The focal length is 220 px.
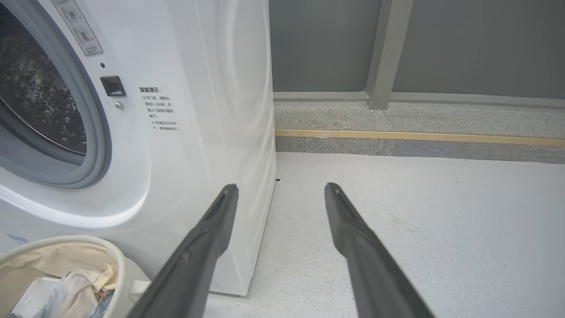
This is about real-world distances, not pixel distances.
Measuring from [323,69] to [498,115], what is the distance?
84.8cm

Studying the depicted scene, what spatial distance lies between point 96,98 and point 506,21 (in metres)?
1.406

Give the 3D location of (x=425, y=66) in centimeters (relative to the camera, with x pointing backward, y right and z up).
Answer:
(-100.1, 67.7, 42.6)

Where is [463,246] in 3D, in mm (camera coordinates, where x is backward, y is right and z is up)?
(-577, 499, -243)

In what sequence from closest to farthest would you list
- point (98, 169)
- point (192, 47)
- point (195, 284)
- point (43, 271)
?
point (195, 284)
point (192, 47)
point (98, 169)
point (43, 271)

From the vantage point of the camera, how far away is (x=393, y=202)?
0.724m

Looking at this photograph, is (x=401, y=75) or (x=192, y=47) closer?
(x=192, y=47)

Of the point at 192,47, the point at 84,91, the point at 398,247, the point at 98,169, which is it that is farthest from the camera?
the point at 398,247

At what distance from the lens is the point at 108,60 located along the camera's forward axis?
0.221m

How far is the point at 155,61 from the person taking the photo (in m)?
0.199

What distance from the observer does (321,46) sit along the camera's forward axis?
1020 millimetres

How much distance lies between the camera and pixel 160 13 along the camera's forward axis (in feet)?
0.580

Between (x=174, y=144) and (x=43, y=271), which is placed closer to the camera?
(x=174, y=144)

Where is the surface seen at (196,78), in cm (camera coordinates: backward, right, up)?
(-22.4, -8.8, 8.2)

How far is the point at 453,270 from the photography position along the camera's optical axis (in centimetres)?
52.5

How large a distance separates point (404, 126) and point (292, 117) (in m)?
0.489

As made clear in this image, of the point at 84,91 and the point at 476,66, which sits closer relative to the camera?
the point at 84,91

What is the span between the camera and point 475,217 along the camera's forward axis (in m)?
0.651

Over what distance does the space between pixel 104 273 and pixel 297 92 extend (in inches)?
40.73

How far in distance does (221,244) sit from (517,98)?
1535 millimetres

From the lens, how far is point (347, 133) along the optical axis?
921 mm

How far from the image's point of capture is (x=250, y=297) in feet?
1.607

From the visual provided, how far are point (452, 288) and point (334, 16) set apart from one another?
41.14 inches
